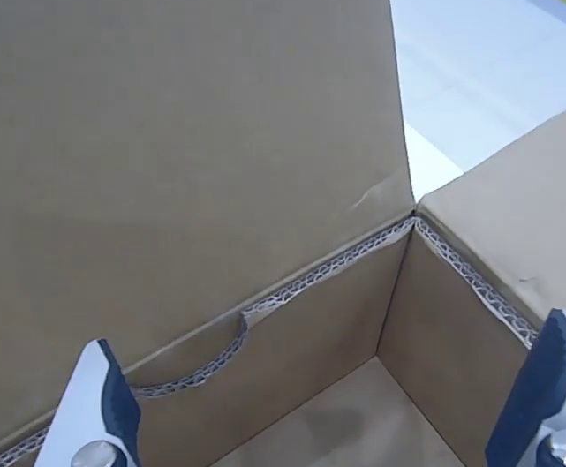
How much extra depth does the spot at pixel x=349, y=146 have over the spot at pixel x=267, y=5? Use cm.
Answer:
My estimate is 3.0 cm.
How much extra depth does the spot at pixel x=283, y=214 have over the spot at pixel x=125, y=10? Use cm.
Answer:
My estimate is 4.4 cm.
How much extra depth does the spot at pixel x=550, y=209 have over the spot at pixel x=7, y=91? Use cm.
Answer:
My estimate is 6.8 cm.
